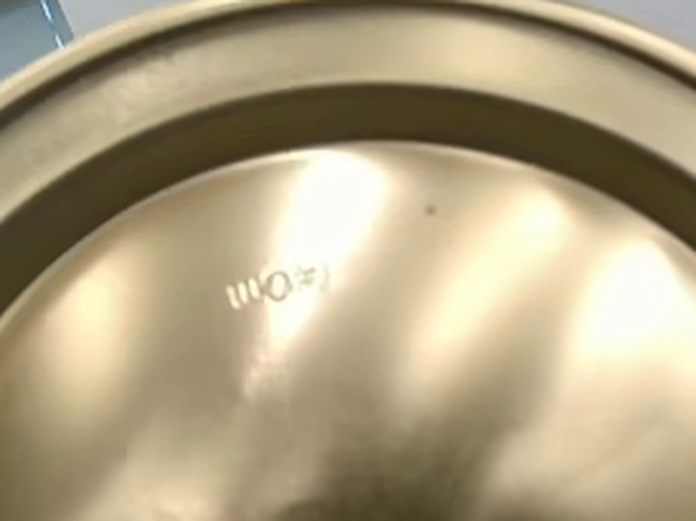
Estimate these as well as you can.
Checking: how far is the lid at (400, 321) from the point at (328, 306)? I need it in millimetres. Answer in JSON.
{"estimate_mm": 10}
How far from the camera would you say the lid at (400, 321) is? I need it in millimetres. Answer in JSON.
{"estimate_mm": 141}
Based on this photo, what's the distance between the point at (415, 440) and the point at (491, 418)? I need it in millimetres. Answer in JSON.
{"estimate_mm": 11}
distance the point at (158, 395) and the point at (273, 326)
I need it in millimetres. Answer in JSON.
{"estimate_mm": 19}
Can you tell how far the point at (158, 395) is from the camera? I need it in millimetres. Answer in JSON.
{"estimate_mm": 145}
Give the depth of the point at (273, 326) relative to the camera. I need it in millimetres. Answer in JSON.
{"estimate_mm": 144}
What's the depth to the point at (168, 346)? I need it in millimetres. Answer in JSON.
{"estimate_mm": 146}
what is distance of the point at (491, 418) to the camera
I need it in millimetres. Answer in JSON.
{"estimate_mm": 138}
